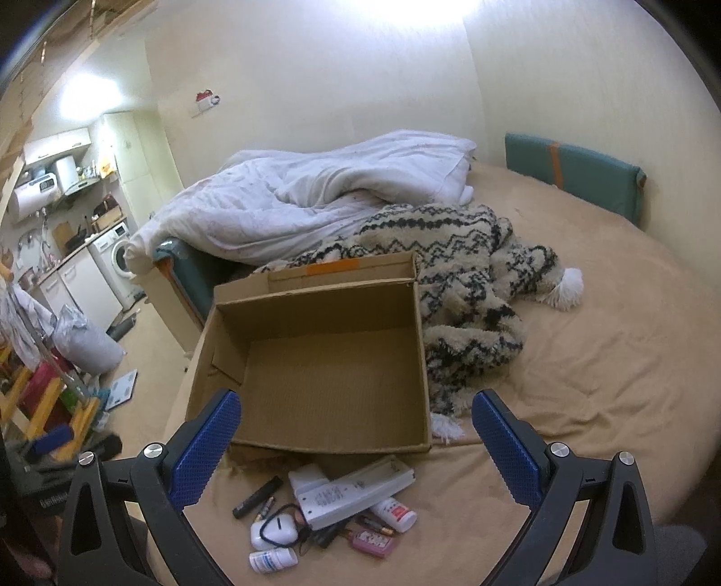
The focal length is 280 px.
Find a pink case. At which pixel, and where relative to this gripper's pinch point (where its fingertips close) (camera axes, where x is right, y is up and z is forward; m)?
[374,543], offset (0.014, -0.192, 0.074)

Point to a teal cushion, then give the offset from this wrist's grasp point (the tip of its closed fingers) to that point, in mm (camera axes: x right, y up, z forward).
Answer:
(572,176), offset (935, 633, 707)

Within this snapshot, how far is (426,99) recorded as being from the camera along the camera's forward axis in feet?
4.450

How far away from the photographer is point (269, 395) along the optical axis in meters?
0.385

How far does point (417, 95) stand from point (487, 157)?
657 mm

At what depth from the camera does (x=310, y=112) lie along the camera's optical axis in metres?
1.364

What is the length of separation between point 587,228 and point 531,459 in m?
0.913

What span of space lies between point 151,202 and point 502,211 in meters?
3.660

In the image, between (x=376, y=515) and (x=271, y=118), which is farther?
(x=271, y=118)

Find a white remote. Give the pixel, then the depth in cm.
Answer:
(356, 492), 23.9 cm

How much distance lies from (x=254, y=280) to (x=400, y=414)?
34.9cm

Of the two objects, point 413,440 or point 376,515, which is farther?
point 413,440

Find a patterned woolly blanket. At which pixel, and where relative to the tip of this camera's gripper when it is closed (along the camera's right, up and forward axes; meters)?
[469, 293], offset (0.155, 0.063, 0.243)

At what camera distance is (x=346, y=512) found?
223 mm

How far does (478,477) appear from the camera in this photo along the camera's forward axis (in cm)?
24.8

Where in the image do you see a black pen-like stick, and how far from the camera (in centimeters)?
(260, 493), 27.1 centimeters

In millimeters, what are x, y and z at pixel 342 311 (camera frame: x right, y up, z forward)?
(-21, 1, 368)

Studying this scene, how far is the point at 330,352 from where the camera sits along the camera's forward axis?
40.3cm

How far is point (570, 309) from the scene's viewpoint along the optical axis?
392 millimetres

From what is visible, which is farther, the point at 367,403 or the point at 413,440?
the point at 367,403

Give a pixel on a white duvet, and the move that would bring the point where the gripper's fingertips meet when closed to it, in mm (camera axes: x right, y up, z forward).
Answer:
[307,203], offset (-164, 380, 690)

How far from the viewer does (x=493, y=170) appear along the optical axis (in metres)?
1.252

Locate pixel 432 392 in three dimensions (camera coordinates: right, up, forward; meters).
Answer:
(0.093, -0.102, 0.335)
